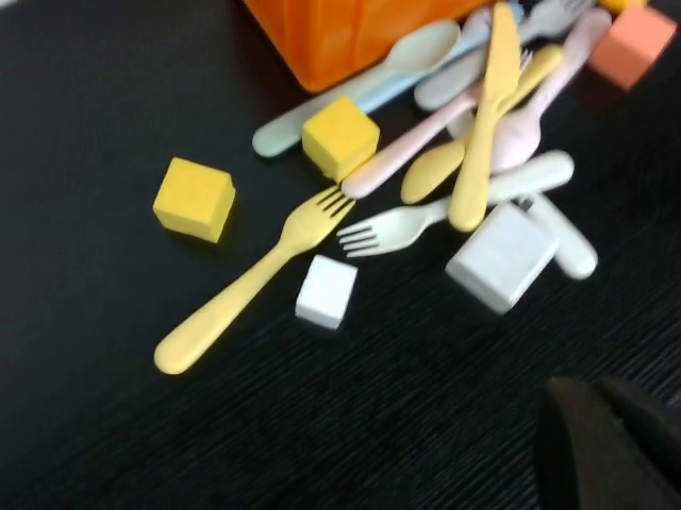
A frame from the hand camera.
1. In this picture, how far from the camera is point [619, 189]?
A) 17 in
B) 11 in
A
2. i need the depth for point [502, 404]
A) 15 in
B) 28 in
A
3. i need the depth for the yellow fork at [250, 282]
A) 16 in
B) 26 in
A
